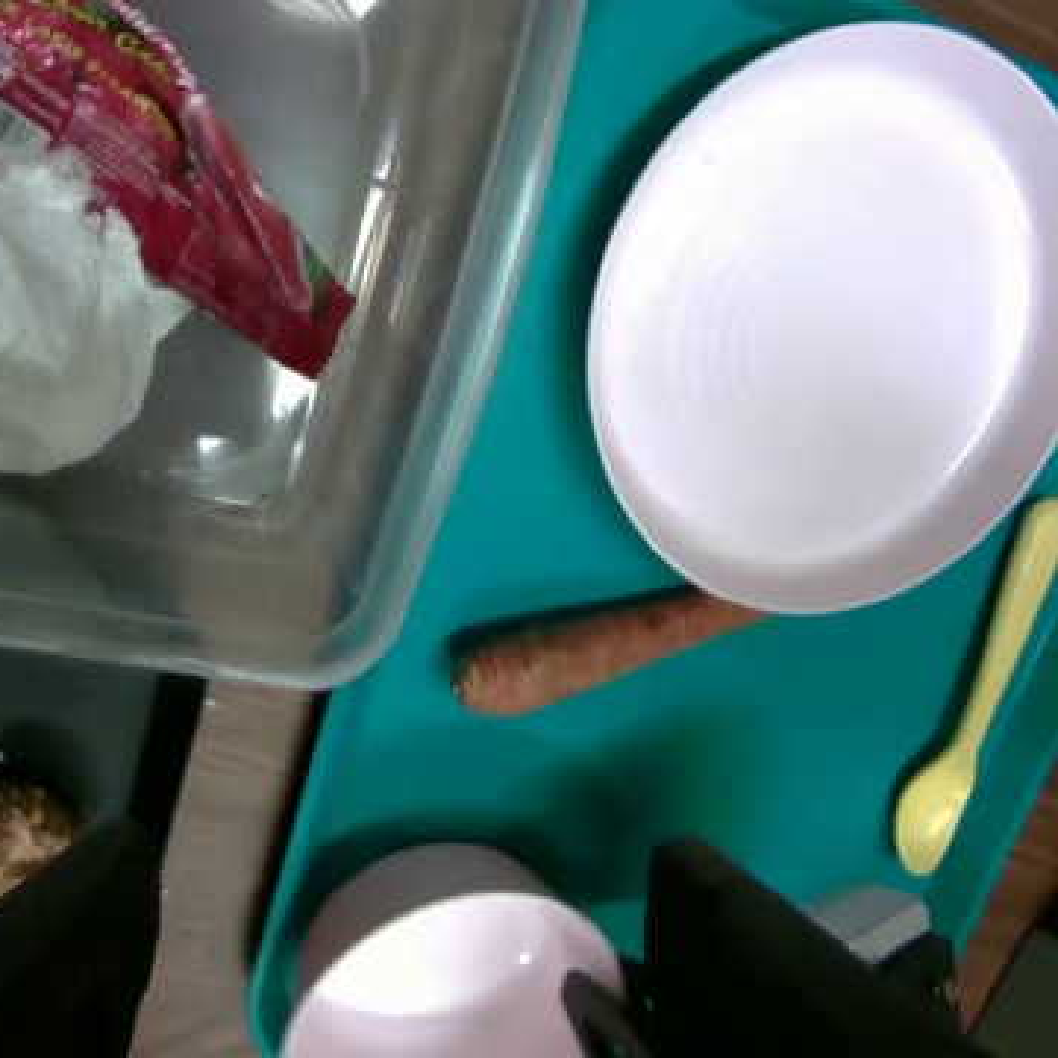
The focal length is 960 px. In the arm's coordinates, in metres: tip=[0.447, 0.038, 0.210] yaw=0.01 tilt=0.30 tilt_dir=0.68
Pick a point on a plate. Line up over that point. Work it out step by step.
Plate: pixel (850, 292)
Going straight down, the gripper lands at: (240, 460)
Gap right in the image ≈ 0.206 m
Gap up in the image ≈ 0.052 m
Image right, in the arm's axes = (cos(yaw), sin(yaw)) = (cos(0.01), sin(0.01)) = (1.000, 0.010)
Image up, in the arm's axes = (-sin(yaw), cos(yaw)) = (-0.010, 1.000)
Move = gap right × image right + gap up × image up = 0.206 × (1.000, 0.010) + 0.052 × (-0.010, 1.000) = (0.205, 0.054) m
Target = tip + move = (0.447, 0.038) + (0.205, 0.054) = (0.652, 0.092) m
Distance to move = √(0.205² + 0.054²) = 0.212 m
Lined up before the move (within 0.02 m)? 0.212 ≥ 0.02, so no
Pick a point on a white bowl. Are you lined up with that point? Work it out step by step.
White bowl: pixel (445, 941)
Going straight down, the gripper lands at: (240, 460)
Gap right in the image ≈ 0.069 m
Gap up in the image ≈ -0.185 m
Image right, in the arm's axes = (cos(yaw), sin(yaw)) = (cos(0.01), sin(0.01)) = (1.000, 0.010)
Image up, in the arm's axes = (-sin(yaw), cos(yaw)) = (-0.010, 1.000)
Move = gap right × image right + gap up × image up = 0.069 × (1.000, 0.010) + (-0.185) × (-0.010, 1.000) = (0.071, -0.184) m
Target = tip + move = (0.447, 0.038) + (0.071, -0.184) = (0.518, -0.146) m
Distance to move = √(0.071² + (-0.184)²) = 0.197 m
Lined up (within 0.02 m)? 0.197 ≥ 0.02, so no
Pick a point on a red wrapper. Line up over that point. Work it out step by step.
Red wrapper: pixel (27, 72)
Going straight down, the gripper lands at: (240, 460)
Gap right in the image ≈ -0.051 m
Gap up in the image ≈ 0.105 m
Image right, in the arm's axes = (cos(yaw), sin(yaw)) = (cos(0.01), sin(0.01)) = (1.000, 0.010)
Image up, in the arm's axes = (-sin(yaw), cos(yaw)) = (-0.010, 1.000)
Move = gap right × image right + gap up × image up = -0.051 × (1.000, 0.010) + 0.105 × (-0.010, 1.000) = (-0.052, 0.104) m
Target = tip + move = (0.447, 0.038) + (-0.052, 0.104) = (0.395, 0.142) m
Distance to move = √((-0.052)² + 0.104²) = 0.116 m
Lined up before the move (within 0.02 m)? 0.116 ≥ 0.02, so no
